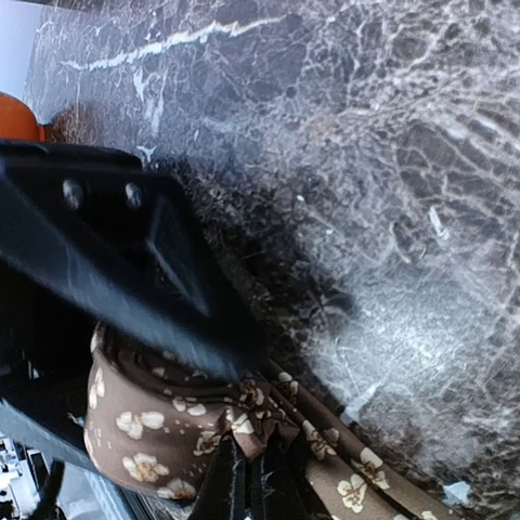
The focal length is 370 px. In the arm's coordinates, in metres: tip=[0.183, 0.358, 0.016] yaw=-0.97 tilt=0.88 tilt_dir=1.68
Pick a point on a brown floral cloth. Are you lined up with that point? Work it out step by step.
Brown floral cloth: pixel (159, 417)
Going straight down, the gripper lands at: (272, 436)
Offset right in the picture ≈ -0.006 m
Offset up in the picture ≈ 0.016 m
Picture right, in the arm's axes = (cos(yaw), sin(yaw)) = (cos(-0.97), sin(-0.97)) = (0.565, -0.825)
Picture up, in the arm's axes = (-sin(yaw), cos(yaw)) = (0.825, 0.565)
Move = offset right × picture right + offset up × picture up = -0.006 × (0.565, -0.825) + 0.016 × (0.825, 0.565) = (0.010, 0.014) m
New position = tip + move = (0.183, 0.358) + (0.010, 0.014) = (0.193, 0.372) m
Distance to move = √(0.010² + 0.014²) = 0.017 m
Lined up (within 0.02 m)? 0.017 < 0.02, so yes
